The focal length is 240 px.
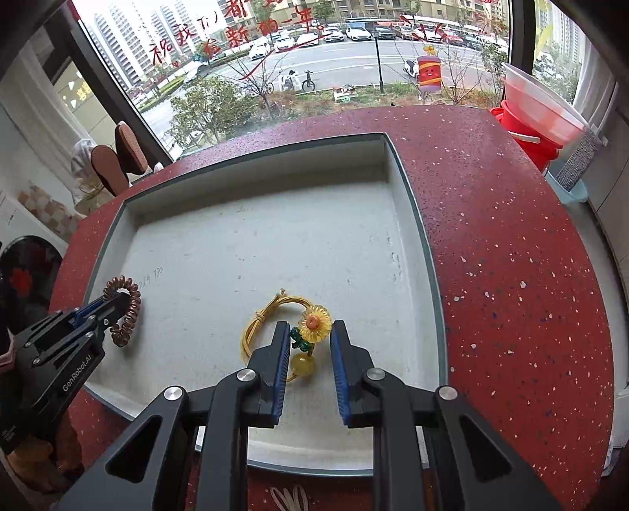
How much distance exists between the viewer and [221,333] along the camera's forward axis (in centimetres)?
15.2

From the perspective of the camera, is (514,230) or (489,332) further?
(514,230)

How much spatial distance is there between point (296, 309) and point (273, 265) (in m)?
0.037

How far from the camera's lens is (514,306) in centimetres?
11.5

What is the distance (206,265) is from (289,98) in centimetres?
94.9

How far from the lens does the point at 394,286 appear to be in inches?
5.57

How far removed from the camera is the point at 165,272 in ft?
0.625

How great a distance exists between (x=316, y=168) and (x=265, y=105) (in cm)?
90.8

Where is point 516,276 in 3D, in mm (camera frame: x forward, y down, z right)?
(123, 6, 146)

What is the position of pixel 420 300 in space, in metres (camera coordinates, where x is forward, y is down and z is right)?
(0.124, 0.018, 0.062)

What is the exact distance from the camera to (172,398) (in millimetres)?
61

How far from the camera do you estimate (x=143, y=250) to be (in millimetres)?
216

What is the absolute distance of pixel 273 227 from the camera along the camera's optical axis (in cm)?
18.3

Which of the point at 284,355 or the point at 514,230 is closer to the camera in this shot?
the point at 284,355

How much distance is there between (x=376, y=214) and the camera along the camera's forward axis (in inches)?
6.62

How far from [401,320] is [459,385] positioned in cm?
5.5

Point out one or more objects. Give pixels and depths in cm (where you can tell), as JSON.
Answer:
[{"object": "yellow sunflower hair tie", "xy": [315, 322]}, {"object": "shallow grey tray", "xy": [269, 236], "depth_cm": 18.0}]
